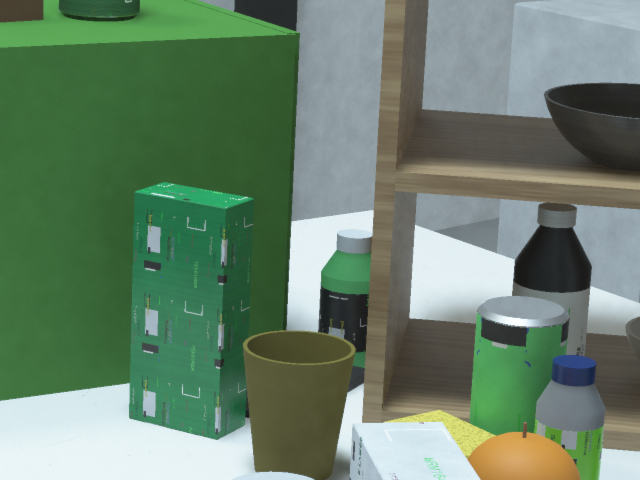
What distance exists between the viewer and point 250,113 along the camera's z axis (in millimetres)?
1649

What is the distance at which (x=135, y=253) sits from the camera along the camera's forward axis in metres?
1.54

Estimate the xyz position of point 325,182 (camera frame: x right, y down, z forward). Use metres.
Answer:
(0.014, -0.151, 5.426)

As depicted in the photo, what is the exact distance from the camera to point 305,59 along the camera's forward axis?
5278mm

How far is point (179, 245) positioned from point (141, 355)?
96 millimetres

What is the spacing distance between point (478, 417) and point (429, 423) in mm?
119

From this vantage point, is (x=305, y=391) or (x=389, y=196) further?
(x=389, y=196)

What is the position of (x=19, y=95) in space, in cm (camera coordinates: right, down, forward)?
(-22.5, -10.8, 154.3)

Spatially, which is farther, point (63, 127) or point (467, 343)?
point (467, 343)

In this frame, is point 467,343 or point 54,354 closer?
point 54,354

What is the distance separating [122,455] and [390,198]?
0.27 metres

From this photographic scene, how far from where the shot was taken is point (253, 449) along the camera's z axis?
1.47 metres

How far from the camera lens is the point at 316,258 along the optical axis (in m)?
2.05

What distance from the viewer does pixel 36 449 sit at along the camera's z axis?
1.50 metres

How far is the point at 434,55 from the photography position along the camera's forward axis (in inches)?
221.10

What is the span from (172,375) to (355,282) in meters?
0.22

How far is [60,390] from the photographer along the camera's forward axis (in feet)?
5.32
